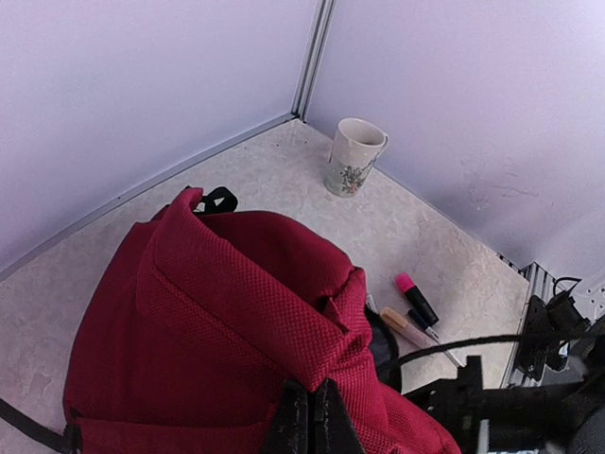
Prompt: Find the depth of the pink-capped marker near (x=417, y=297).
Response: 20.8 inches.

Prompt: What distance is the student bag near (x=218, y=313) from the camera at?
Response: 3.9 inches.

Prompt: The spot at pixel (x=234, y=340) or the mug near (x=355, y=157), farther from camera?
Response: The mug near (x=355, y=157).

Prompt: Determine whether the spot at pixel (x=324, y=122) or the spot at pixel (x=281, y=157) is closer to the camera.
Response: The spot at pixel (x=281, y=157).

